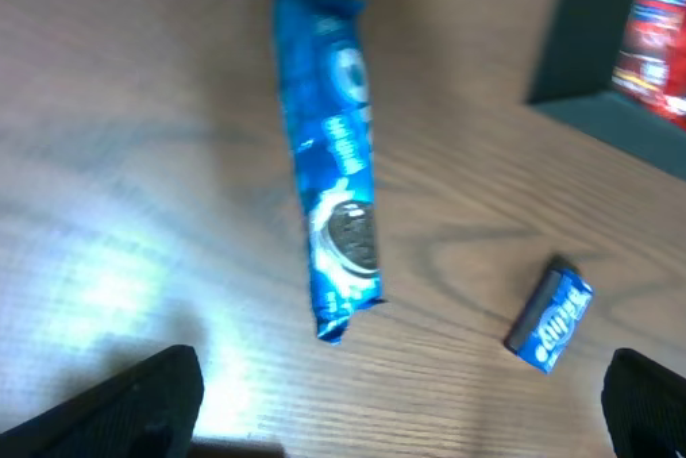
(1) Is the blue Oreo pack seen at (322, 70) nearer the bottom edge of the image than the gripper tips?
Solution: no
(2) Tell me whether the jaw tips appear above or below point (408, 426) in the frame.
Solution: above
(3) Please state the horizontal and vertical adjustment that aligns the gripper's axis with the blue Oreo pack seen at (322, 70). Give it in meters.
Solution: left 0.039 m; up 0.040 m
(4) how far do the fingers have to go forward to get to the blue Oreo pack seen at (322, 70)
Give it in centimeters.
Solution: 16.5 cm
